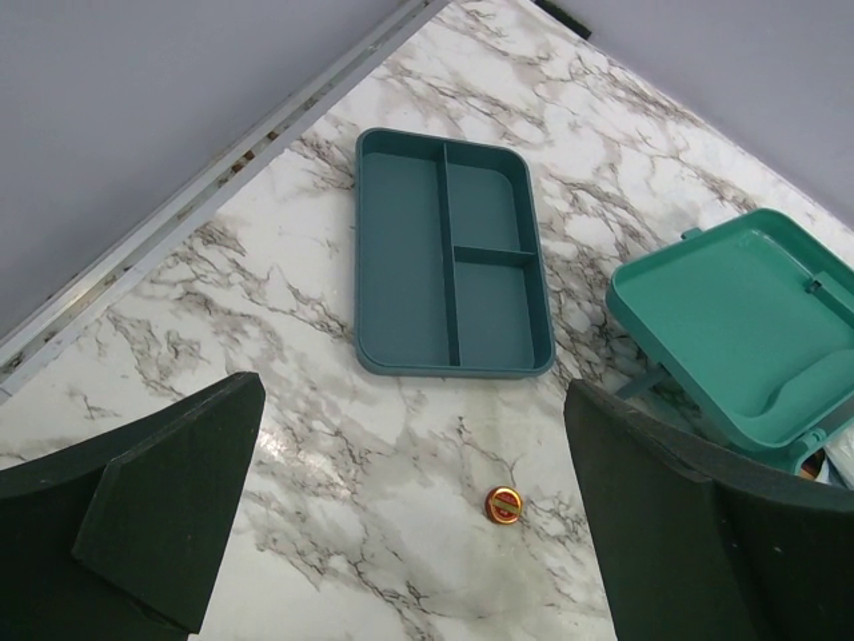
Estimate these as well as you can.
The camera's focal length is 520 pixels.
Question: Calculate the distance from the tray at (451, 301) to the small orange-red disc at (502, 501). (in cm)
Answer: 15.7 centimetres

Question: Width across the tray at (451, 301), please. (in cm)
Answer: 15.3 centimetres

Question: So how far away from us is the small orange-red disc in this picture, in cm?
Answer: 37.2 centimetres

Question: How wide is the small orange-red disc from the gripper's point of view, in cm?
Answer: 2.6 centimetres

